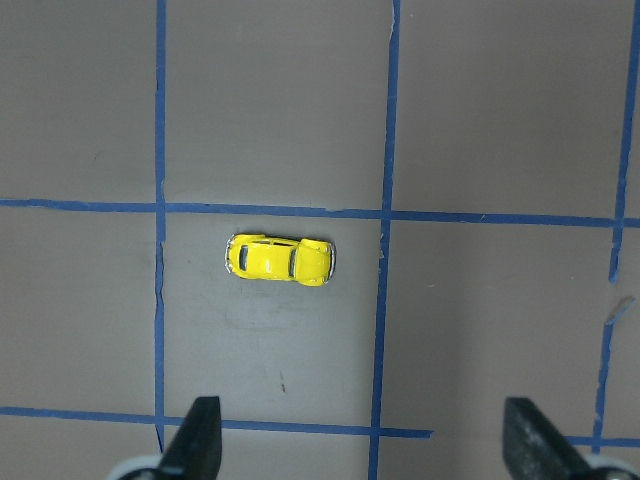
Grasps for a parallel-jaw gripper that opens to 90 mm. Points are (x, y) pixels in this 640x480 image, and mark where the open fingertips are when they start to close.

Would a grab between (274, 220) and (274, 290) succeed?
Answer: Yes

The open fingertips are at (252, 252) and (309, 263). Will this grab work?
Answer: No

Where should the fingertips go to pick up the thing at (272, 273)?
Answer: [[278, 286], [282, 229]]

